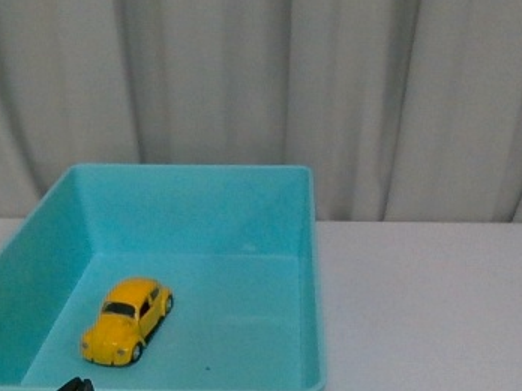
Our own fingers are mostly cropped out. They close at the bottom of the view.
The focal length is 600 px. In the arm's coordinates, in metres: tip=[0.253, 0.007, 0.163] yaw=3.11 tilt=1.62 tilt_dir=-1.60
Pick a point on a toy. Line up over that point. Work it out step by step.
Toy: at (128, 321)
Where the gripper would land: below the image
Offset right in the image ≈ -0.119 m
Offset up in the image ≈ 0.315 m
Image right, in the arm's axes = (cos(yaw), sin(yaw)) = (cos(3.11), sin(3.11)) = (-1.000, 0.032)
Image up, in the arm's axes = (-sin(yaw), cos(yaw)) = (-0.032, -1.000)
Move = offset right * image right + offset up * image up = -0.119 * (-1.000, 0.032) + 0.315 * (-0.032, -1.000) = (0.109, -0.319) m
New position = tip + move = (0.253, 0.007) + (0.109, -0.319) = (0.362, -0.312) m
Distance to move = sqrt(0.109^2 + (-0.319)^2) = 0.337 m
Lined up before moving (within 0.02 m)? 0.337 >= 0.02, so no
